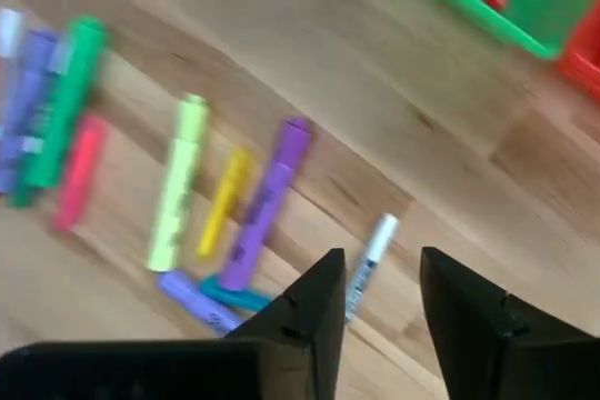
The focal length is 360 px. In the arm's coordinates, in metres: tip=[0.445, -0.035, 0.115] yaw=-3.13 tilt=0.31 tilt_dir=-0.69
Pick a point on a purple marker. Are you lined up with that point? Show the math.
Purple marker: pixel (262, 210)
Where the gripper would land: (415, 201)
Error right in the image ≈ -0.093 m
Error up in the image ≈ -0.007 m
Image right, in the arm's axes = (cos(yaw), sin(yaw)) = (cos(-3.13), sin(-3.13)) = (-1.000, -0.012)
Image up, in the arm's axes = (-sin(yaw), cos(yaw)) = (0.012, -1.000)
Move = error right × image right + error up × image up = -0.093 × (-1.000, -0.012) + (-0.007) × (0.012, -1.000) = (0.093, 0.008) m
New position = tip + move = (0.445, -0.035) + (0.093, 0.008) = (0.538, -0.027) m
Length of the move = √(0.093² + 0.008²) = 0.093 m
Lined up (within 0.02 m)? 0.093 ≥ 0.02, so no
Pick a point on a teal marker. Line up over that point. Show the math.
Teal marker: pixel (87, 32)
Where the gripper would land: (415, 201)
Error right in the image ≈ -0.208 m
Error up in the image ≈ 0.105 m
Image right, in the arm's axes = (cos(yaw), sin(yaw)) = (cos(-3.13), sin(-3.13)) = (-1.000, -0.012)
Image up, in the arm's axes = (-sin(yaw), cos(yaw)) = (0.012, -1.000)
Move = error right × image right + error up × image up = -0.208 × (-1.000, -0.012) + 0.105 × (0.012, -1.000) = (0.209, -0.103) m
New position = tip + move = (0.445, -0.035) + (0.209, -0.103) = (0.654, -0.138) m
Length of the move = √(0.209² + (-0.103)²) = 0.233 m
Lined up already (within 0.02 m)? 0.233 ≥ 0.02, so no
